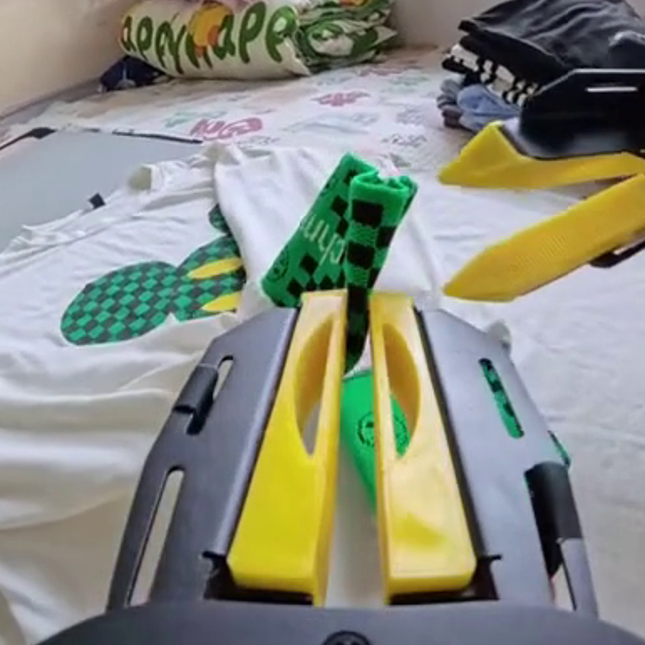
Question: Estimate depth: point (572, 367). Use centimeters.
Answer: 38.4

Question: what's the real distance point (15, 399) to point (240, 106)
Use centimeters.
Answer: 125.3

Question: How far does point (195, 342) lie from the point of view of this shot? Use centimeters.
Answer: 46.7

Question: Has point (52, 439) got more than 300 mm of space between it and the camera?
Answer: Yes.

